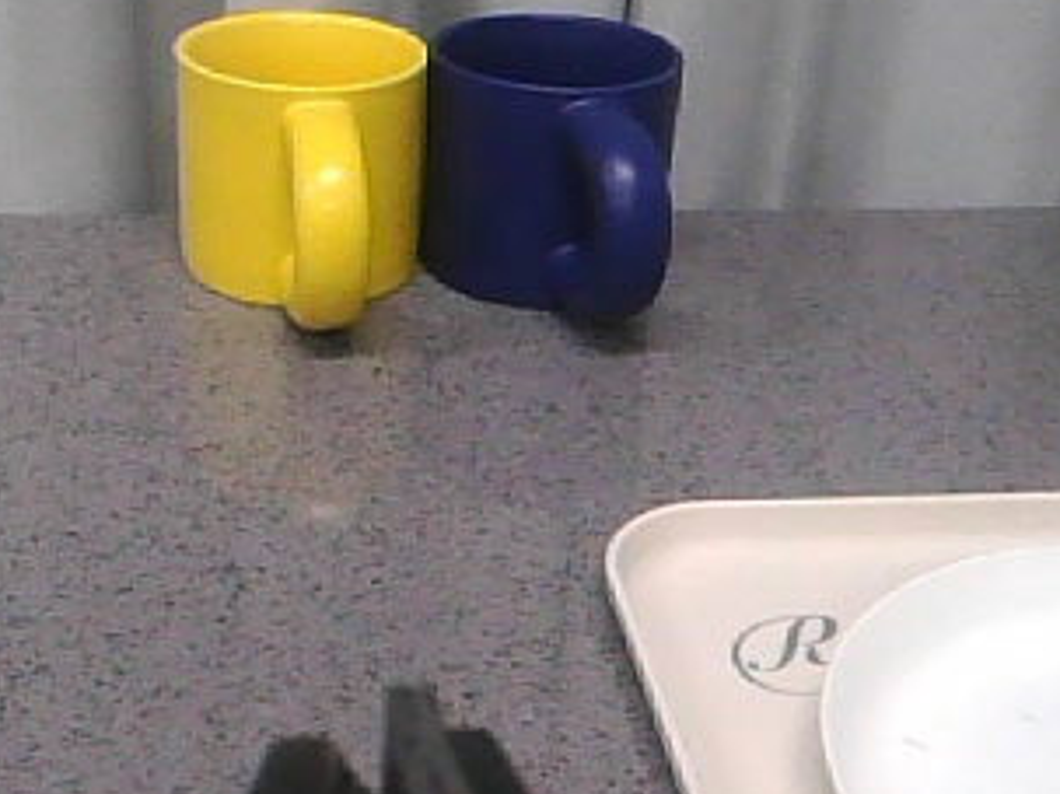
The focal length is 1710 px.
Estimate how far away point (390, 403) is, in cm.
54.2
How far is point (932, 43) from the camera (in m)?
0.666
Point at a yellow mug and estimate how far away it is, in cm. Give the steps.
Pixel: (295, 99)
Edges: (180, 171), (418, 171)
Span in pixels = 418 - 180 = 238 px
Physical span ≈ 8.3 cm
Distance = focal length × physical span / span in pixels = 1710 × 8.3 / 238 = 59.6 cm
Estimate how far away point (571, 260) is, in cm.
57.8
